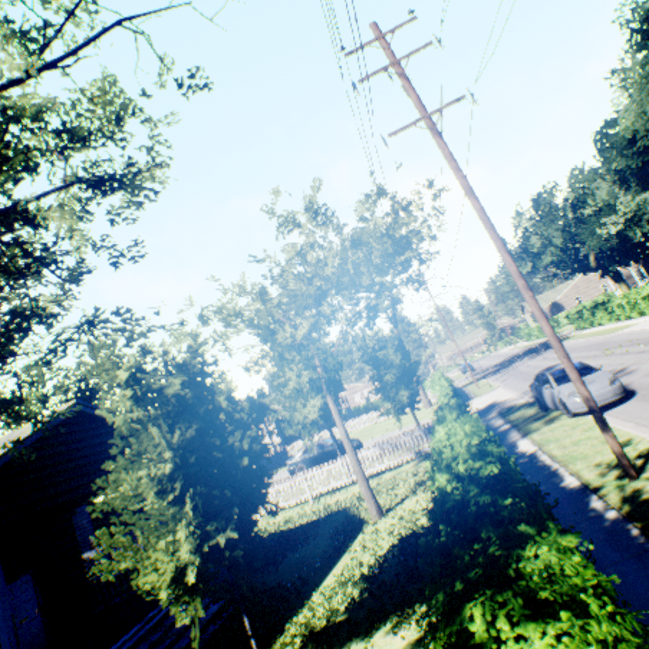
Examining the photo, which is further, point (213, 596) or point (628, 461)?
point (213, 596)

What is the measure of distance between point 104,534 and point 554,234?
39751mm

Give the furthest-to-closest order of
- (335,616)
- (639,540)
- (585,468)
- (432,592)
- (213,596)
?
(213,596), (585,468), (335,616), (639,540), (432,592)

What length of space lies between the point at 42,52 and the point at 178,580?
309 inches

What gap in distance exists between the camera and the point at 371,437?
36798 mm

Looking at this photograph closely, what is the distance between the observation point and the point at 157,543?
812 centimetres

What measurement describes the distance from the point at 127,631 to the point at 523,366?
37.0 meters

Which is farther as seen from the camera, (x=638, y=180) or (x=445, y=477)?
(x=638, y=180)

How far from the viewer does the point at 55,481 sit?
463 inches

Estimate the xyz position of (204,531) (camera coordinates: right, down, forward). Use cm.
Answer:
(-188, 325, 783)

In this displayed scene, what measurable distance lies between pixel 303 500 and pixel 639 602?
18277mm

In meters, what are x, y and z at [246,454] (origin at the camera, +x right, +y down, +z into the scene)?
(-1.33, 2.20, 8.34)

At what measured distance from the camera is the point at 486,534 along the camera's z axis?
14.9 feet

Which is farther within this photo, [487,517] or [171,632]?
[171,632]

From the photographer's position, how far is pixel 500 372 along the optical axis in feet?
154

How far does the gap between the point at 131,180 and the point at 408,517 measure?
493 inches

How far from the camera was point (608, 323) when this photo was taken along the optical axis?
4335cm

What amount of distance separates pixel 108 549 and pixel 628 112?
80.5m

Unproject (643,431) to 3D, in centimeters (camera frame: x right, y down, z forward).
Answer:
(813, 267, 1160)

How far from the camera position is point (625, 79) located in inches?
2581

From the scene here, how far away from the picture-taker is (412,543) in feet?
39.3

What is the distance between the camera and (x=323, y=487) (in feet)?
74.1

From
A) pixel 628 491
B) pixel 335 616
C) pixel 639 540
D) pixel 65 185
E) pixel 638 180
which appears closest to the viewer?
pixel 65 185
